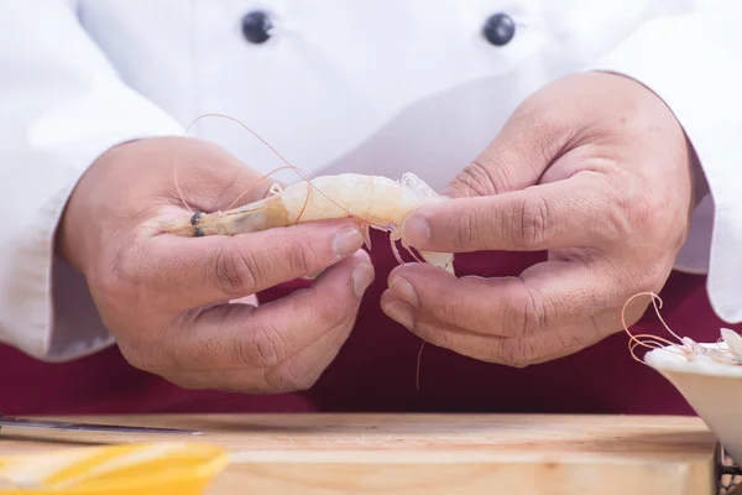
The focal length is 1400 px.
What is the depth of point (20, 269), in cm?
64.4
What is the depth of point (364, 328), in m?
0.72
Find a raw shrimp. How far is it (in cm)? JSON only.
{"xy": [324, 206], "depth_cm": 55.5}
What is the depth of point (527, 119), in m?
0.57
